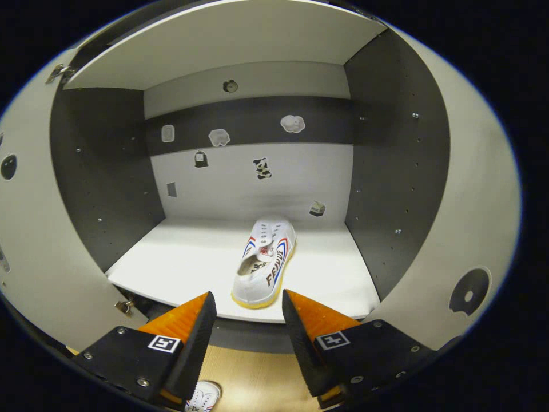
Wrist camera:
- distance from camera to the white shelf located at [164, 263]: 28.2 centimeters.
- the spot at [209, 178] camera distance: 40.3 centimeters.
- lens-to-spot at [215, 260] distance: 30.5 centimeters.
- distance to the spot at [196, 224] minus distance to the spot at [236, 250]: 9.3 centimeters.
